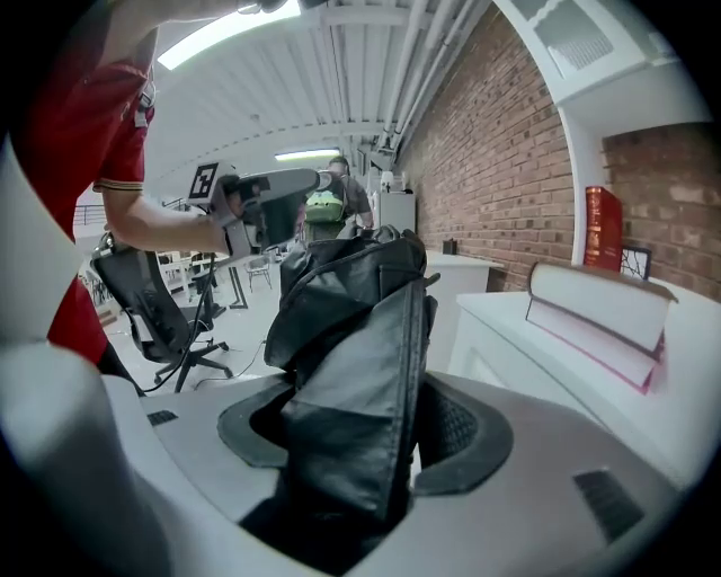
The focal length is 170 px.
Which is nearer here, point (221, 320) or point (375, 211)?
point (221, 320)

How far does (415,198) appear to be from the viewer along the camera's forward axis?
2162 mm

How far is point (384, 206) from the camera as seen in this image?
2.168 m

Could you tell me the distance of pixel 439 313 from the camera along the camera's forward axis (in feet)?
2.912

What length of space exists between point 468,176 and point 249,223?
1.504 meters

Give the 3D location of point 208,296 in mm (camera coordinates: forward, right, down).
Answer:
(917, -1021, 70)

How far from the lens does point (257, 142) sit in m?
2.285

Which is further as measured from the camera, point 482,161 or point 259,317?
point 259,317

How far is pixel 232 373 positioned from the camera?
37.69 inches

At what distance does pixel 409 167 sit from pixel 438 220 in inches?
56.49

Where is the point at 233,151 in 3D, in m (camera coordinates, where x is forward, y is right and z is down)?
(2.336, -2.495, -2.635)

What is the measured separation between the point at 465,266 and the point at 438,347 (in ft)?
1.647

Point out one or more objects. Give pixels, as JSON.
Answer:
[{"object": "umbrella", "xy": [361, 339]}, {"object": "closed book", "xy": [597, 310]}]

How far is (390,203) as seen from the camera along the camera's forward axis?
2158 millimetres

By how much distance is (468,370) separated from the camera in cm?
24.0

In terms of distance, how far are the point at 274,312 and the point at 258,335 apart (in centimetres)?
54.8

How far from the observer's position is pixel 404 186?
263.7 cm

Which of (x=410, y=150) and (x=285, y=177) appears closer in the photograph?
(x=285, y=177)
